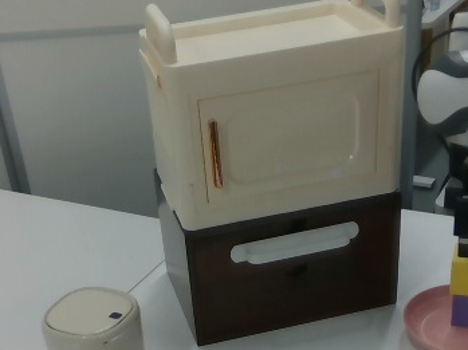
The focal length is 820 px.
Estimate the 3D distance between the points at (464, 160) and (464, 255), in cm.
14.2
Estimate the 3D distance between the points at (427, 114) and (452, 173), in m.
0.183
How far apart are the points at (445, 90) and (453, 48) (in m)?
0.144
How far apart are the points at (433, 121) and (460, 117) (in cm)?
4.5
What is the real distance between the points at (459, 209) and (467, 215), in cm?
1.3
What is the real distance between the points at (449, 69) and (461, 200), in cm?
23.0
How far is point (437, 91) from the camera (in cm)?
98.7
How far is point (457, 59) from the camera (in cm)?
98.1
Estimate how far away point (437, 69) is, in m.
0.989
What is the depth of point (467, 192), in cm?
116.6
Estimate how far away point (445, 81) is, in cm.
97.5
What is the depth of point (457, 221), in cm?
115.9
